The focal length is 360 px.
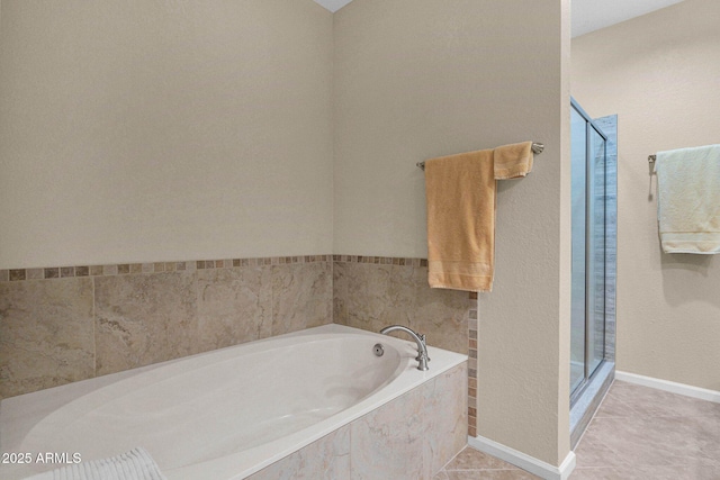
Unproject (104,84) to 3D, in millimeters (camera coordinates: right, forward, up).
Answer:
(-1069, 1491, 648)

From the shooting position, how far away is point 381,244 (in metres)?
2.21

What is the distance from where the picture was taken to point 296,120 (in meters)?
2.26

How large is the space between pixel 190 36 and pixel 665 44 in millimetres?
3040

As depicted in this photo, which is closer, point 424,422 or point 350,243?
point 424,422

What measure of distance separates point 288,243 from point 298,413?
959 millimetres

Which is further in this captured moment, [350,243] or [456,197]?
[350,243]

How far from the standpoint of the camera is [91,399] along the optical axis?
1.30 metres

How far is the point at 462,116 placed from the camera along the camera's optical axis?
1.84 m

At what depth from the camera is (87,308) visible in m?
1.45

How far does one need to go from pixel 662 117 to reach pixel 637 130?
151mm

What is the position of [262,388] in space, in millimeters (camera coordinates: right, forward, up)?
(-490, 1800, -748)

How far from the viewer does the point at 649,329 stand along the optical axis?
2.53 m

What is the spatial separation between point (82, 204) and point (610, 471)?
2553 millimetres

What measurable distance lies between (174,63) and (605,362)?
11.1ft

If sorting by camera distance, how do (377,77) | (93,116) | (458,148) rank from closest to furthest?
(93,116) < (458,148) < (377,77)

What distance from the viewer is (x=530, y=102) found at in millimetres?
1605

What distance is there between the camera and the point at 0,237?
1.28 meters

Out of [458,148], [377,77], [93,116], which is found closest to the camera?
[93,116]

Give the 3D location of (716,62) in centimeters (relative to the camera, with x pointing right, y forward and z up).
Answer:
(226, 227, 113)

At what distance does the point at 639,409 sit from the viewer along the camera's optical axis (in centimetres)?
219

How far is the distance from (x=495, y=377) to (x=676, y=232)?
173 cm
